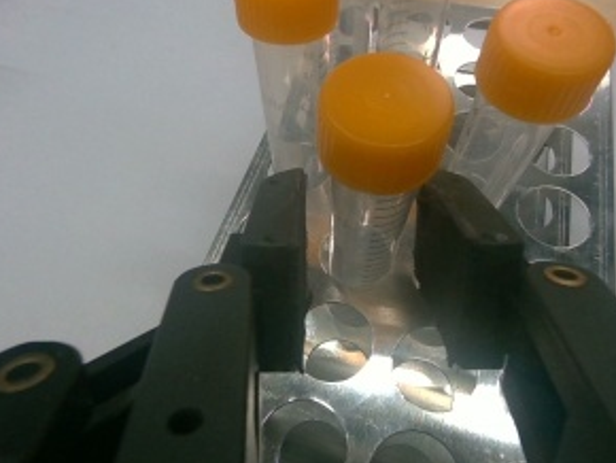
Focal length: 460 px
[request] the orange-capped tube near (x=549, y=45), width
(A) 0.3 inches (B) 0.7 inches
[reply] (B)
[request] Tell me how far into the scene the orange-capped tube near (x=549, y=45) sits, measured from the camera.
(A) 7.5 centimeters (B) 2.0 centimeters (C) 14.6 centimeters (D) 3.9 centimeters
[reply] (A)
